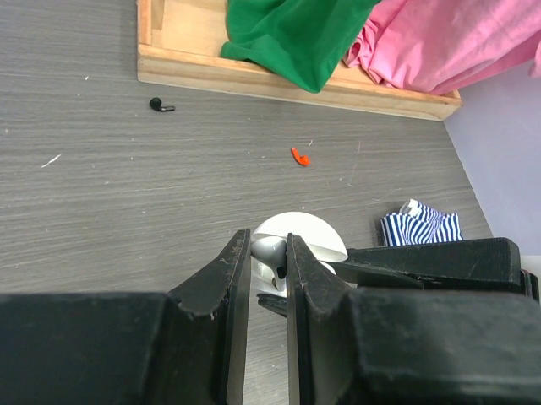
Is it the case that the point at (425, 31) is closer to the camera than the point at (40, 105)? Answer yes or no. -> No.
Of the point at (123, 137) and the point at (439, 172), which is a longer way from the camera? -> The point at (439, 172).
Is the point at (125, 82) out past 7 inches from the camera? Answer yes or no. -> Yes.
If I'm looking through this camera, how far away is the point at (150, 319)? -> 1.3 inches.
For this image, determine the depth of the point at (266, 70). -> 18.0 inches.
